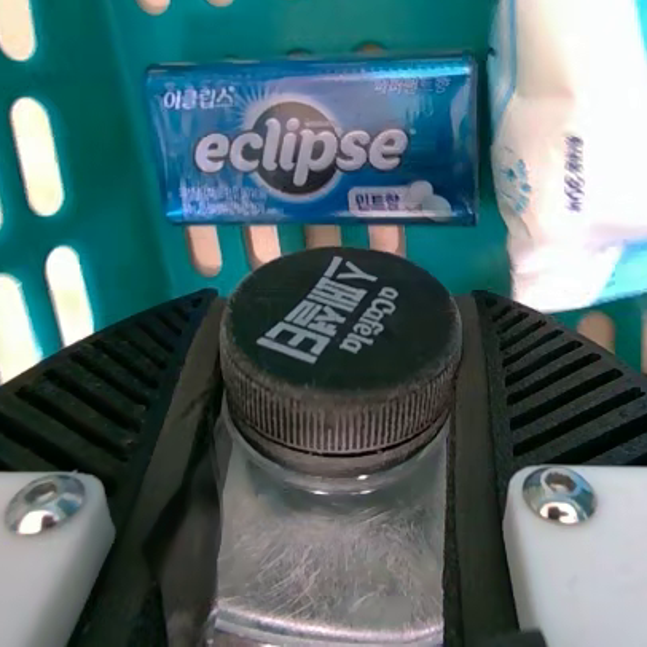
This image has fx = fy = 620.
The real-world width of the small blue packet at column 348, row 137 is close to 37 mm.
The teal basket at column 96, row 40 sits 154 mm from the camera.
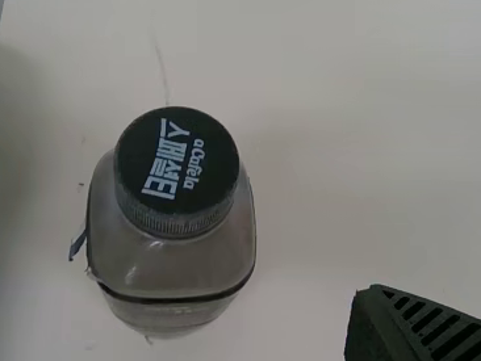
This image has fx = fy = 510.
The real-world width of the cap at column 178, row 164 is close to 38 mm.
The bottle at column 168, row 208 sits 153 mm from the camera.
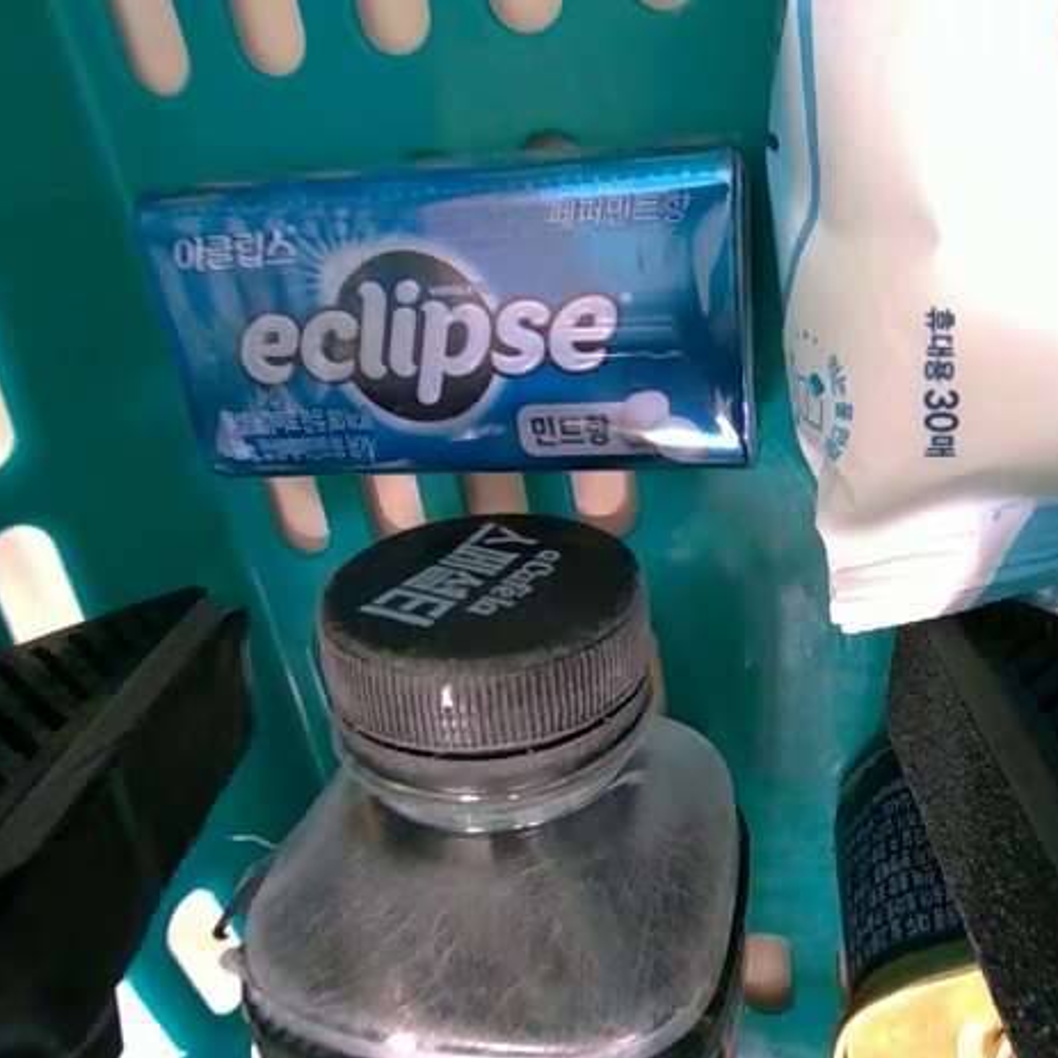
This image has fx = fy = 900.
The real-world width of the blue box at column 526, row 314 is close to 37 mm.
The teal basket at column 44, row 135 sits 119 mm from the camera.
